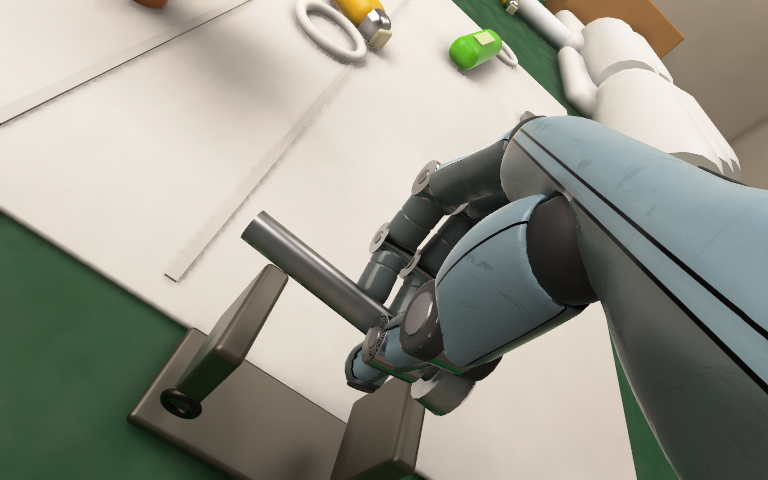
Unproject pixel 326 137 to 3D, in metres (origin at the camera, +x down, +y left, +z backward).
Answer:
(-0.100, 0.056, -0.480)

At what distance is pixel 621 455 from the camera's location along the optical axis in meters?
0.482

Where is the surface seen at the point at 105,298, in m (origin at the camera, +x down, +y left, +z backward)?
(0.032, 0.152, -0.267)

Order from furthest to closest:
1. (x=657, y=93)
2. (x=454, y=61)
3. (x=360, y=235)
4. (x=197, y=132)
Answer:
1. (x=657, y=93)
2. (x=454, y=61)
3. (x=360, y=235)
4. (x=197, y=132)

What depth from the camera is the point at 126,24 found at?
0.394 meters

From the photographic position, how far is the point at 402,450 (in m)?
0.215

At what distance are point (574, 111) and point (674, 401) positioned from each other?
4.368 feet

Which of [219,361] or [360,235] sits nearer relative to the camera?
[219,361]

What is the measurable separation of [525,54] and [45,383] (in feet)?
4.300

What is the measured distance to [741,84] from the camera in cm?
251.0

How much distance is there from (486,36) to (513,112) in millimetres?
146

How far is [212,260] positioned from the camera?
317 millimetres

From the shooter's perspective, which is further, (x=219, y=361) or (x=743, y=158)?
(x=743, y=158)

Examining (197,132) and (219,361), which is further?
(197,132)

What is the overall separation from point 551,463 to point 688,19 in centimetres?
270.8

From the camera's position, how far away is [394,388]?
9.90 inches

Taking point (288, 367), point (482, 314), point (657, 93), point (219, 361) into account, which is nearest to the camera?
point (482, 314)

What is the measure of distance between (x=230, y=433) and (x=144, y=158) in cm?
19.0

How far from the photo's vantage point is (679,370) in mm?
62

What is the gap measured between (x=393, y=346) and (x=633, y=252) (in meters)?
0.094

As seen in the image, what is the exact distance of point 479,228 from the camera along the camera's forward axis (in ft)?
0.387

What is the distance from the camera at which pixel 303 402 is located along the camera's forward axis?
0.294 meters

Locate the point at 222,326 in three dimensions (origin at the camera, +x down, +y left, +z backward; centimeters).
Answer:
(3.8, 7.1, -21.6)
